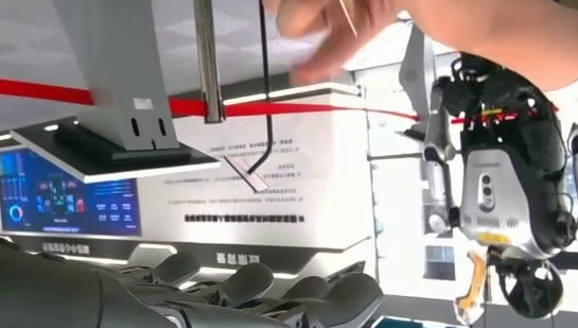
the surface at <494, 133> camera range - 1.82 m
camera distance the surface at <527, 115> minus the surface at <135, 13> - 0.37 m
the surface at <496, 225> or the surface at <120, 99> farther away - the surface at <496, 225>
